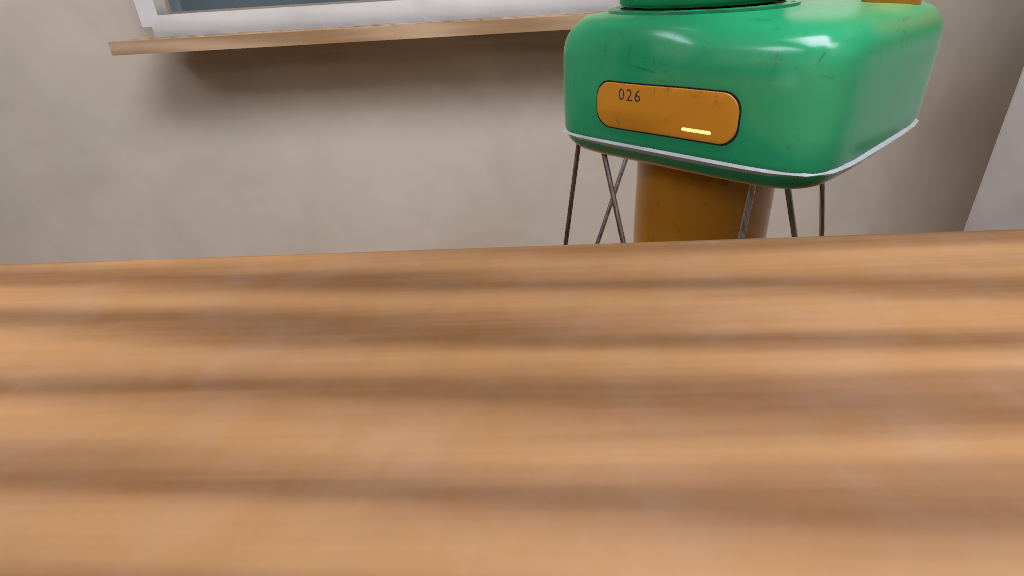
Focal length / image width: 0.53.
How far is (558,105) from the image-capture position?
159.6 centimetres

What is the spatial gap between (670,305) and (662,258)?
0.06 meters

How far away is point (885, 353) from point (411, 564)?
0.24 m

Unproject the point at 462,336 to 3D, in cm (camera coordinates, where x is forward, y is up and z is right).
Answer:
(30.1, -2.6, -2.7)

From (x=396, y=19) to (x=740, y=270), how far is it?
52.16 inches

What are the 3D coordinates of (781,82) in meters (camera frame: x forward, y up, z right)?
(0.448, 0.166, 0.217)

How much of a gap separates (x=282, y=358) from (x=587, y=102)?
17.13 inches

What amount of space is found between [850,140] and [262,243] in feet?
5.81

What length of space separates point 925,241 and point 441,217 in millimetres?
1507

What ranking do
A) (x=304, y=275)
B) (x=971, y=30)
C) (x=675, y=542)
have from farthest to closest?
(x=971, y=30) > (x=304, y=275) > (x=675, y=542)

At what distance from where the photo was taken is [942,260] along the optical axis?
0.34 meters

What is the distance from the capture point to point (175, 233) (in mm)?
1840

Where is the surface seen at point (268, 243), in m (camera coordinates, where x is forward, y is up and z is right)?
(1.845, 0.148, -0.808)

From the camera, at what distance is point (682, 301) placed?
0.32 m

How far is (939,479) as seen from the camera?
0.20 metres

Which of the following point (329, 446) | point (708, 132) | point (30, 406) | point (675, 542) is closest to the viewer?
point (675, 542)

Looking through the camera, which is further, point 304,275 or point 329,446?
point 304,275

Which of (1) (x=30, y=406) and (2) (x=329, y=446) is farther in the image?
(1) (x=30, y=406)

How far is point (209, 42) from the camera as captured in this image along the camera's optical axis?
1356 millimetres

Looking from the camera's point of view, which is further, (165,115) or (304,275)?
(165,115)

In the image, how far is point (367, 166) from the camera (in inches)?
67.11

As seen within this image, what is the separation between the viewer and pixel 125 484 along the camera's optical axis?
0.22 meters

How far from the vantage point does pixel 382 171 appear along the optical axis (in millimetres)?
1710
